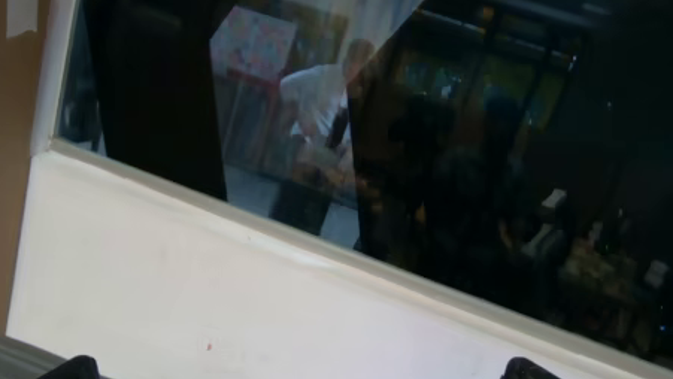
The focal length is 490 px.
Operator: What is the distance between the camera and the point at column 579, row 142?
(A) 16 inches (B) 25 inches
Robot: B
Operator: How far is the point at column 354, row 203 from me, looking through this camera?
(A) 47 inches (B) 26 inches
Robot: B
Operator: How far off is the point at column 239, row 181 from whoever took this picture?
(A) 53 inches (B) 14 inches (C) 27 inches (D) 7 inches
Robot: C
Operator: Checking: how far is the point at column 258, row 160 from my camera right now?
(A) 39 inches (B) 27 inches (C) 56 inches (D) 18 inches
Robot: B
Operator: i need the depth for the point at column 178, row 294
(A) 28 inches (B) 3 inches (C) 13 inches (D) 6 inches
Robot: A
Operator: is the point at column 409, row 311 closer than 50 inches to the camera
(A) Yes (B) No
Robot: A
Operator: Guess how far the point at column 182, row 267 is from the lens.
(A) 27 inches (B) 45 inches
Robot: A
